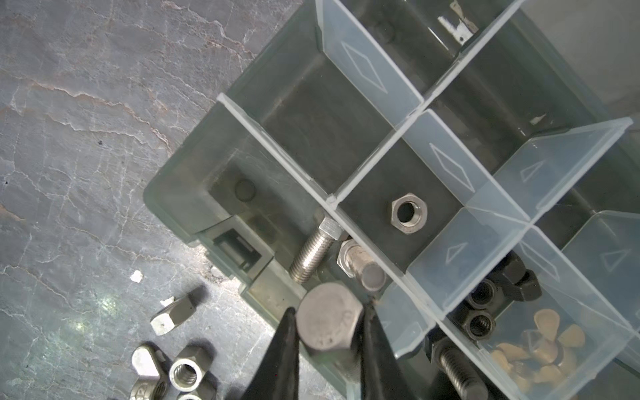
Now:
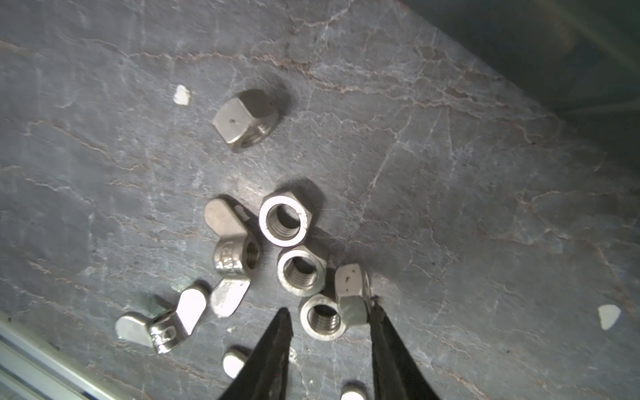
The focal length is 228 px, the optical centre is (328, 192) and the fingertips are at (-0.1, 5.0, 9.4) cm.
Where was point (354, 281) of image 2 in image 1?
out of view
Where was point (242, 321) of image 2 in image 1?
out of view
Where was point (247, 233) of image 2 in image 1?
[160, 376]
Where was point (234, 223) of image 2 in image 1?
[152, 366]
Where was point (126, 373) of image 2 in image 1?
out of view
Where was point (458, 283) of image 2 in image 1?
out of view
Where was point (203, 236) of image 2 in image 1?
[126, 368]
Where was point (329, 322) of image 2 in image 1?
out of view
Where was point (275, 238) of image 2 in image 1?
[177, 385]
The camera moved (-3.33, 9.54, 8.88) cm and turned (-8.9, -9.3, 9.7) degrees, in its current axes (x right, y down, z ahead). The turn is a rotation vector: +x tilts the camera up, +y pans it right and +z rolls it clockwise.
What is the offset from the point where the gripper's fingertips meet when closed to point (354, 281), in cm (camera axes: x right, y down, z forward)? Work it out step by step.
In image 1: out of view, so can't triangulate
Estimated depth ~ 9.7 cm
Right of the camera ~ 1.1 cm
Down from the camera ~ 3.6 cm
Offset = (right, down, depth) - fingertips = (1.1, 3.6, 9.7) - (-0.1, 5.0, 9.4) = (1.2, -1.4, 0.3) cm
Between the fingers? maybe
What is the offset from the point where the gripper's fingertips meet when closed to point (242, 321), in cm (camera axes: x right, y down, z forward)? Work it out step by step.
In image 1: out of view, so can't triangulate
Estimated depth ~ 13.6 cm
Right of the camera ~ -5.2 cm
Down from the camera ~ 7.2 cm
Offset = (right, down, depth) - fingertips = (-5.2, 7.2, 13.6) - (-0.1, 5.0, 9.4) = (-5.1, 2.2, 4.2) cm
Between the fingers? no
